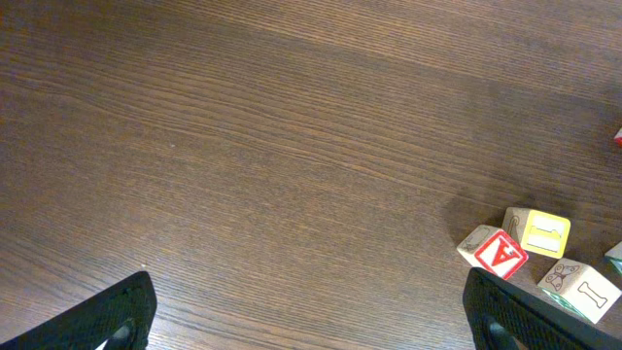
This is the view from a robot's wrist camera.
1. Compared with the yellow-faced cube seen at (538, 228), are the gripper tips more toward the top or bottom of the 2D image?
Bottom
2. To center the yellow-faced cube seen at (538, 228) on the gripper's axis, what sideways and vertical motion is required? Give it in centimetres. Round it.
17 centimetres right and 6 centimetres down
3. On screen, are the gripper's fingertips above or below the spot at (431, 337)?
Above
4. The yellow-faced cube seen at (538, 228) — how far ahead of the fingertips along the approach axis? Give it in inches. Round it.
About 5 inches
